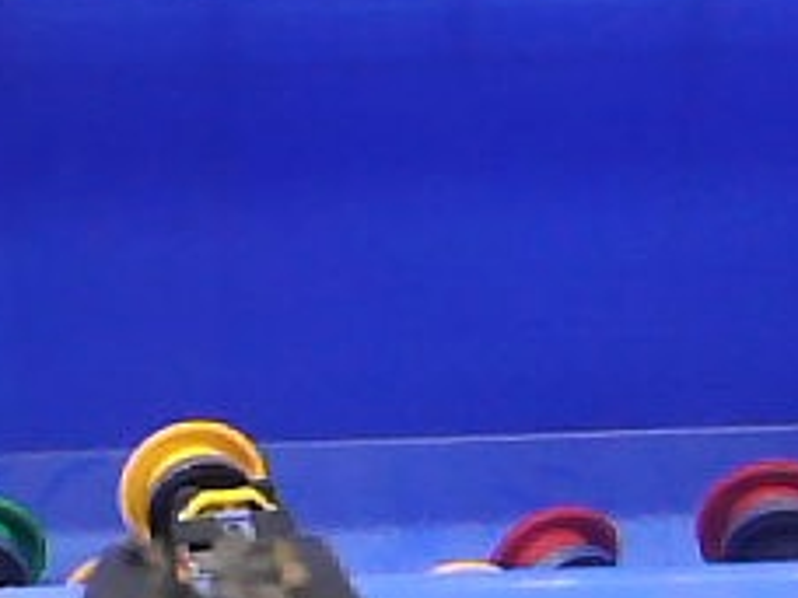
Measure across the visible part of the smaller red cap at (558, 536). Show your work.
Actual size: about 3.0 cm
Opposite edges: (505, 536), (617, 536)
Size in pixels = 617 - 505 = 112 px
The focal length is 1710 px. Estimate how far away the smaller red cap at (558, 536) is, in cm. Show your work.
Depth = focal length * actual size / size in pixels = 1710 * 3.0 / 112 = 45.8 cm
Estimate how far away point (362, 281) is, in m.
0.532
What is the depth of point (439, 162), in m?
0.516
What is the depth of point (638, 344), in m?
0.543
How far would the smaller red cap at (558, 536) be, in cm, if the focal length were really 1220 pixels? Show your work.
Depth = focal length * actual size / size in pixels = 1220 * 3.0 / 112 = 32.7 cm
